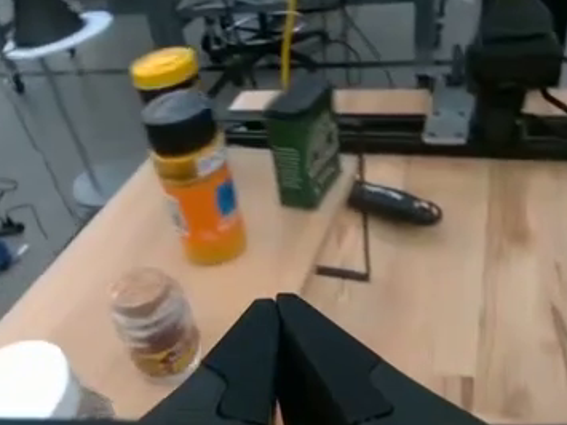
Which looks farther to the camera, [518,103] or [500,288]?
[518,103]

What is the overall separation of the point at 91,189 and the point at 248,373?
221.2cm

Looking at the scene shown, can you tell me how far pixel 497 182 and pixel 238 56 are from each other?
2.415m

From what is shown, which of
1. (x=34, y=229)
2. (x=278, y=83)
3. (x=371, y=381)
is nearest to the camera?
(x=371, y=381)

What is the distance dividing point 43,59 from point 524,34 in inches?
68.36

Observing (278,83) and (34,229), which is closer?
(34,229)

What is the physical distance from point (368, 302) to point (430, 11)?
2.377 meters

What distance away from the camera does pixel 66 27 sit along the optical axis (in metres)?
1.757

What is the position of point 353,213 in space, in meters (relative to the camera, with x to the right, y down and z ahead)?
(0.082, 0.002, 0.629)

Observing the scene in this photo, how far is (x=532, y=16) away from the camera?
582mm

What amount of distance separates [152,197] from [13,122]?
2847 millimetres

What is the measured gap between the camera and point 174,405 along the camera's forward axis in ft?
0.200

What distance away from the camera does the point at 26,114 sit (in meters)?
2.904

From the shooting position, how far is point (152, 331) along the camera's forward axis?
0.859ft

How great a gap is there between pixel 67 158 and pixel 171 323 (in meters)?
2.383

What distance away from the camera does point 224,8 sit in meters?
2.381

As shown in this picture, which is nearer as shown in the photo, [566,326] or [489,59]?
[566,326]

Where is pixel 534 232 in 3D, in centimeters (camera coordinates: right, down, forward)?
(25.8, 2.1, 56.2)

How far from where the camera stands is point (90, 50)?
11.867ft

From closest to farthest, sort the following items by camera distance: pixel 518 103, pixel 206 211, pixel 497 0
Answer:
pixel 206 211 < pixel 497 0 < pixel 518 103

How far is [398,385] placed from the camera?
0.068 metres

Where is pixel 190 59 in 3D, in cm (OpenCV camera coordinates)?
(-7.0, -11.3, 38.5)

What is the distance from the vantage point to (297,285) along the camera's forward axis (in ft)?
1.105
